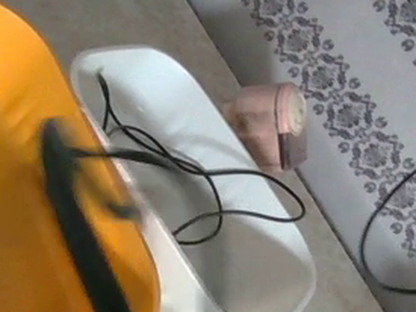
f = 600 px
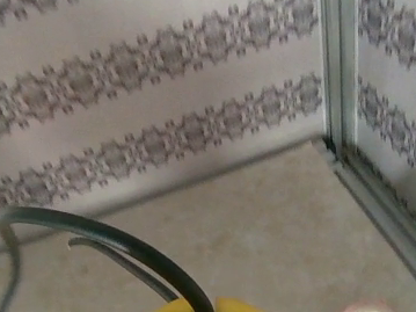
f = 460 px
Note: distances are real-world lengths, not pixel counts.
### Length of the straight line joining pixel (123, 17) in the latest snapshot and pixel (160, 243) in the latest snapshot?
11.6 inches

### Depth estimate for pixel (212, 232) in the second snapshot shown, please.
24.1 inches

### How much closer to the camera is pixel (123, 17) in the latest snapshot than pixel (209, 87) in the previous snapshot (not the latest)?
6.3 inches

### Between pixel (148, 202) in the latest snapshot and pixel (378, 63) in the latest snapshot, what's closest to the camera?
Pixel (378, 63) in the latest snapshot

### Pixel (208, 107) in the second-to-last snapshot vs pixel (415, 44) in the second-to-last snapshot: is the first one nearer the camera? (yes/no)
Yes

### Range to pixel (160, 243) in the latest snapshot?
24.2 inches

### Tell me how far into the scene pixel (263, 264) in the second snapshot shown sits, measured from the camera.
22.0 inches

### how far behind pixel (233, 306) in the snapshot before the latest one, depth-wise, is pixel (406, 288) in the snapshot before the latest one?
10.6 inches

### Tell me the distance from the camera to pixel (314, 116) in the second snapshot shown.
27.7 inches

